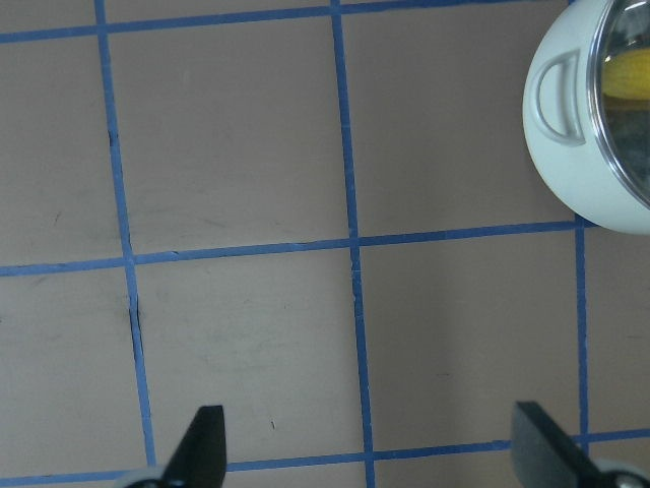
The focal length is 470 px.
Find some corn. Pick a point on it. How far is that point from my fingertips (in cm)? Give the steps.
Where the fingertips would meet: at (364, 414), depth ≈ 16.0 cm
Corn: at (626, 71), depth ≈ 41.6 cm
Forward = object depth - fingertip depth = 41.6 - 16.0 = 25.6 cm
Right of the fingertips ≈ 25.2 cm
Down from the fingertips ≈ -21.1 cm
Total distance = √(forward² + right² + down²) = √(25.6² + 25.2² + (-21.1)²) = 41.7 cm
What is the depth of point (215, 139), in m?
0.486
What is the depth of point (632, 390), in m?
0.511
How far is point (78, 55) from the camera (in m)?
0.477
